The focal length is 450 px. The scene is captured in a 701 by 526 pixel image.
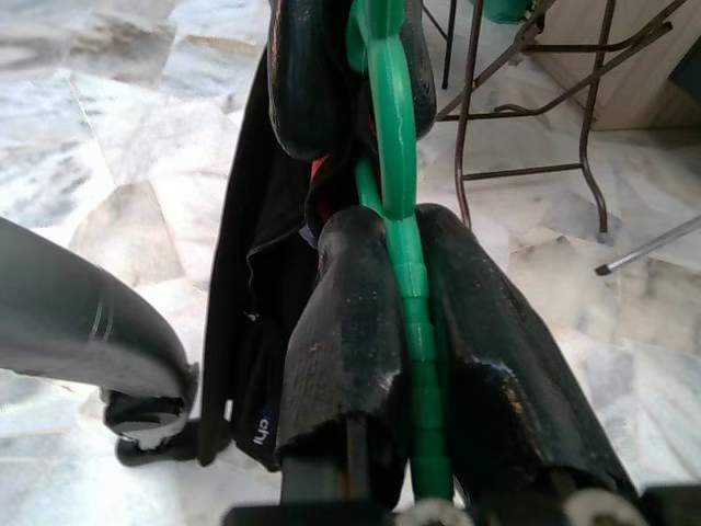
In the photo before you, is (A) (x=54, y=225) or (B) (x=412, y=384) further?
(A) (x=54, y=225)

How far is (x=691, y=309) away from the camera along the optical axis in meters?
1.122

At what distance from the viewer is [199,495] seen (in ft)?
2.414

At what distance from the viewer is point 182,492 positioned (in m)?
0.734

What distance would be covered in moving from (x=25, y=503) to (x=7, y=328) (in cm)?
61.0

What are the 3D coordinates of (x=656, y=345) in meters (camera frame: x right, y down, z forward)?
(0.726, 0.202, 1.036)

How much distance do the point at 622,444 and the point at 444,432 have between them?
1.038 meters

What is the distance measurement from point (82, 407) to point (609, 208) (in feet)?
4.688

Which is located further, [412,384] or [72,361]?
[72,361]

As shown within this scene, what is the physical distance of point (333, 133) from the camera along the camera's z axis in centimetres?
10.1

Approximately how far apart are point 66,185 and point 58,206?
0.067 metres

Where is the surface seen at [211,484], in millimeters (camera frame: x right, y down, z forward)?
(-235, 383, 748)

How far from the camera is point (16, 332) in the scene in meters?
0.289

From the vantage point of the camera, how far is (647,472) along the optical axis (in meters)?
0.854

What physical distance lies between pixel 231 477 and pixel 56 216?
0.726 m

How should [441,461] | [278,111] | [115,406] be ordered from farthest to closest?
[115,406], [278,111], [441,461]

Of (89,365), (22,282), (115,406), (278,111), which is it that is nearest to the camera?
(278,111)

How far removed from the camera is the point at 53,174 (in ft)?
3.578

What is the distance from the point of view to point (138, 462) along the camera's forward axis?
73.8 cm

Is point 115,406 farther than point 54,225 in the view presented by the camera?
No

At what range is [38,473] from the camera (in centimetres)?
72.2

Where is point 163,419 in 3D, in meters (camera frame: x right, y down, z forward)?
(-0.201, 0.172, 0.475)
